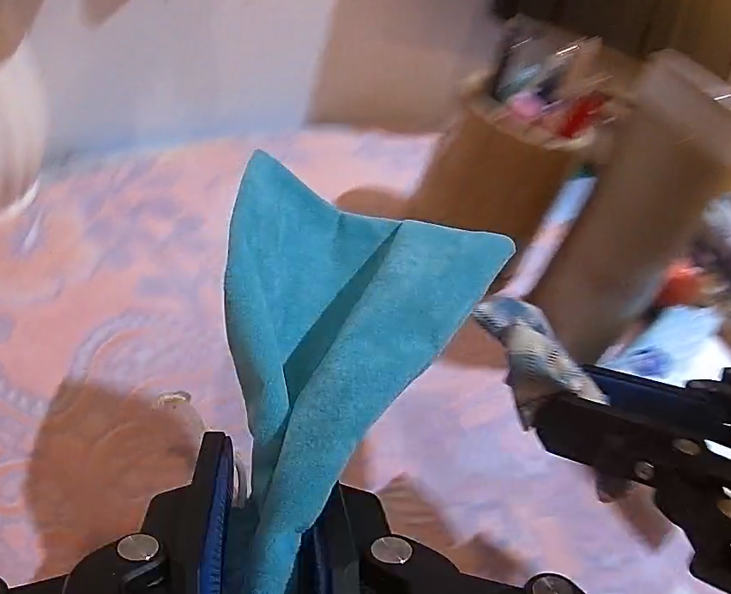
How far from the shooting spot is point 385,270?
132mm

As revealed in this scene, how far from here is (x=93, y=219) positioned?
28.6cm

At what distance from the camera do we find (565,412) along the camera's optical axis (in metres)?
0.146

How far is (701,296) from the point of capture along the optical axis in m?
0.336

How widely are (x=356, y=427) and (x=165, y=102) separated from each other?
1.193ft

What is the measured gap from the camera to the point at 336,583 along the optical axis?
0.241 ft

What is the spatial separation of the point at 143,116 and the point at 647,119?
1.151ft

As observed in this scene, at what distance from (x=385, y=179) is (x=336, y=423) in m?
0.344

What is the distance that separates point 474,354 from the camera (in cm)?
30.7

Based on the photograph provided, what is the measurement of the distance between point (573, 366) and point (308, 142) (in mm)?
327

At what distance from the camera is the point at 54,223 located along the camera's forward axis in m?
0.273

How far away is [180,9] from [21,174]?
0.566ft

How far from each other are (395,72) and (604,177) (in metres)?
0.305

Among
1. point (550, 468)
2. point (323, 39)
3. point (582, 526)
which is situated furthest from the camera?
point (323, 39)

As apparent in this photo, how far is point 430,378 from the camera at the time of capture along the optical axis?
282 millimetres

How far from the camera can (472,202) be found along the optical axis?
31.5 cm

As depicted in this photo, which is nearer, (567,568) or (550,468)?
(567,568)

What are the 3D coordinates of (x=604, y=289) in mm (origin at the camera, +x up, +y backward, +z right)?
(5, -280, 138)

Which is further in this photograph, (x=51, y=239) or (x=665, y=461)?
(x=51, y=239)

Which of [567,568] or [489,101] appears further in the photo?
[489,101]

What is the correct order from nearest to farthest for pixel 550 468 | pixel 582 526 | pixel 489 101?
pixel 582 526 → pixel 550 468 → pixel 489 101

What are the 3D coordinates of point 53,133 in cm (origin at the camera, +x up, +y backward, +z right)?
(12.5, -32.6, -22.5)

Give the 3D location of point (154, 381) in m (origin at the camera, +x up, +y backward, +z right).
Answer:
(-0.039, -0.225, -0.096)
